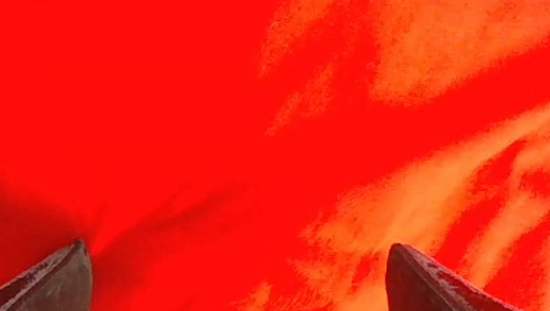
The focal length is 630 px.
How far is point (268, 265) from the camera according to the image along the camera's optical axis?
170 mm

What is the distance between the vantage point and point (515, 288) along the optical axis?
0.719ft

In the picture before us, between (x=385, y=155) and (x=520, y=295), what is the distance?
0.280ft

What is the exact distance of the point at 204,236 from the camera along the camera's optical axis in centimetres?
15.9

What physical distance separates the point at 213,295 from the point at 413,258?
0.188ft

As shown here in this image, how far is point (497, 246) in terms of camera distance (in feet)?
0.688

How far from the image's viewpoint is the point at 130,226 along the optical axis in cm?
14.9

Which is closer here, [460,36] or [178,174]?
[178,174]

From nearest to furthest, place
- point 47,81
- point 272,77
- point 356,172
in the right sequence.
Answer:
point 47,81, point 272,77, point 356,172

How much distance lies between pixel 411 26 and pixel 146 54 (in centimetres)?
7.3

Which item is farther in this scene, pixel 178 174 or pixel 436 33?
pixel 436 33

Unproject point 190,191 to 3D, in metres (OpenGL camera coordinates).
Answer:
(-0.021, -0.009, -0.154)

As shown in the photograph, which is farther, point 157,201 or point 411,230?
point 411,230

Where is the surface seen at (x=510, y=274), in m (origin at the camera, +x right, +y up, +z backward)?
(0.080, -0.041, -0.216)

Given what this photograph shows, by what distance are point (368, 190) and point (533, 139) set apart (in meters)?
0.063

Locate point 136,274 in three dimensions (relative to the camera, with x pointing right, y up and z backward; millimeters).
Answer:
(-35, -30, -154)

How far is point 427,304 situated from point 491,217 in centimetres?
9.8

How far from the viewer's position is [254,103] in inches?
6.08

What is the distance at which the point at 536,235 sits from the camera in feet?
0.707

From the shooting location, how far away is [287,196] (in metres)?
0.166

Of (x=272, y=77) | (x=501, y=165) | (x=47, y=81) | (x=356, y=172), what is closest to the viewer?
(x=47, y=81)

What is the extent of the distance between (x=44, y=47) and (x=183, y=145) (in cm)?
3.9

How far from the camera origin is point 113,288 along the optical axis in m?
0.152
